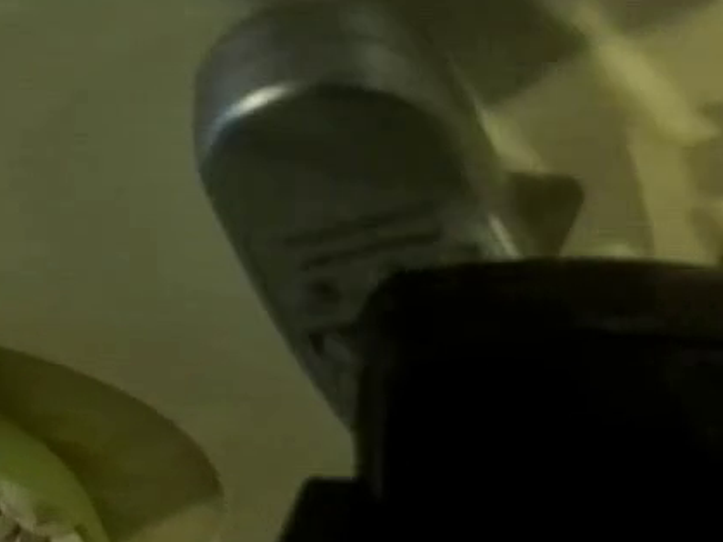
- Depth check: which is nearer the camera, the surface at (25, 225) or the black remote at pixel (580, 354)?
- The black remote at pixel (580, 354).
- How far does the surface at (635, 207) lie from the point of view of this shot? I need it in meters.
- About 0.227 m.
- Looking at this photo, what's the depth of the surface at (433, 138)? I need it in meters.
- About 0.163 m.
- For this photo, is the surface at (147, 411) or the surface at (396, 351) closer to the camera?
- The surface at (396, 351).
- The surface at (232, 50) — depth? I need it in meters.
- About 0.167 m.
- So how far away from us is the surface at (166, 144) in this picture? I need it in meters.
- About 0.199 m.
